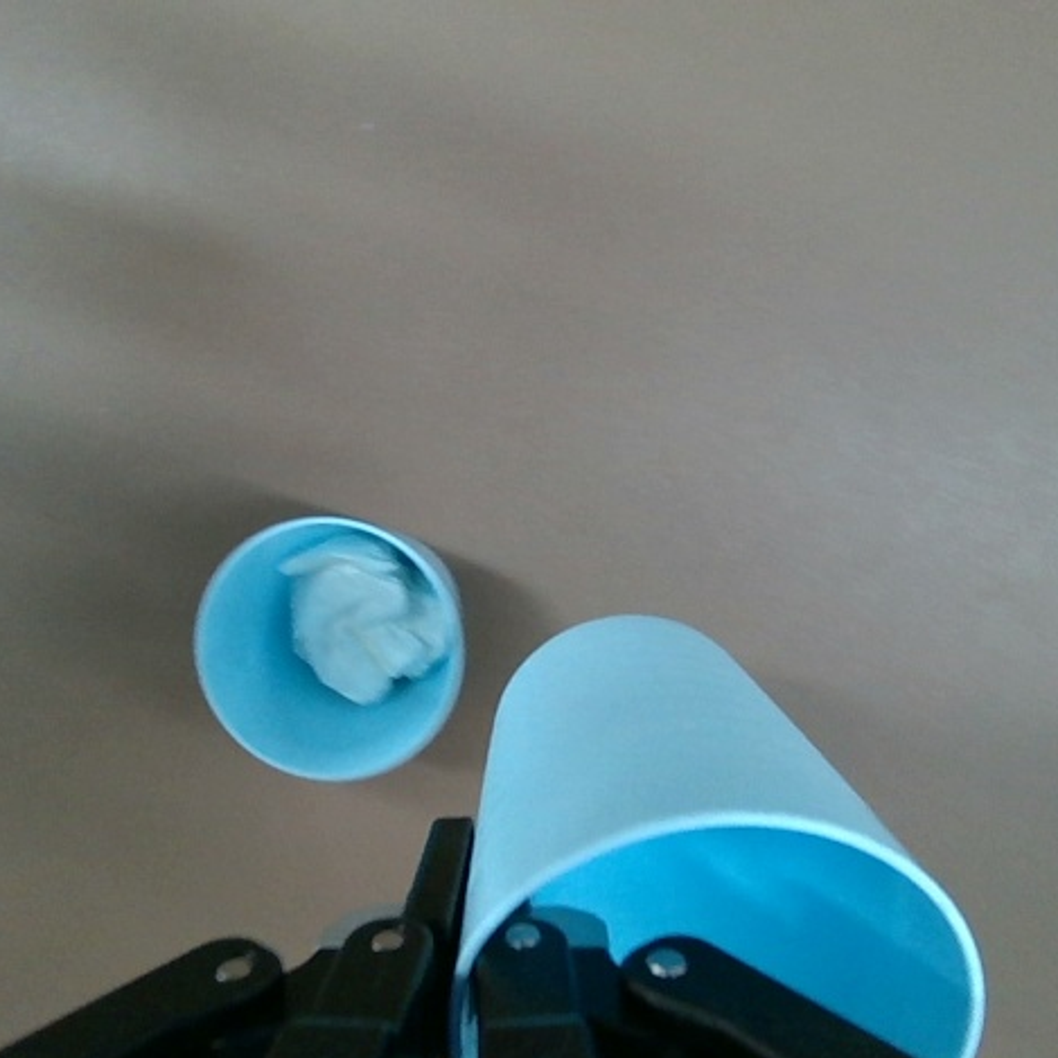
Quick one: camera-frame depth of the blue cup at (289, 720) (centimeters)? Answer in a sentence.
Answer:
The estimated depth of the blue cup at (289, 720) from the camera is 28.2 centimeters.
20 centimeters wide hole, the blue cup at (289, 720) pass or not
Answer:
yep
